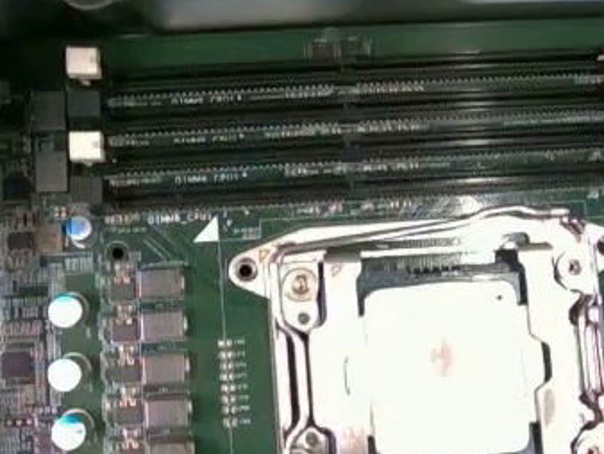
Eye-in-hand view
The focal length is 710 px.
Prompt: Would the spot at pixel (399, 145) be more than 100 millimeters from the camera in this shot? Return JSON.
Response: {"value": true}

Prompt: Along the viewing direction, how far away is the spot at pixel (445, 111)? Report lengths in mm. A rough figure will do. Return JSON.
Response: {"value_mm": 187}

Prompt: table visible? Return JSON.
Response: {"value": false}

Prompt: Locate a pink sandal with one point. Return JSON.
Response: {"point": null}

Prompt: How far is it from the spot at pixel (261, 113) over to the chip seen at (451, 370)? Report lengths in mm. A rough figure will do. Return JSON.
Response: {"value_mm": 80}

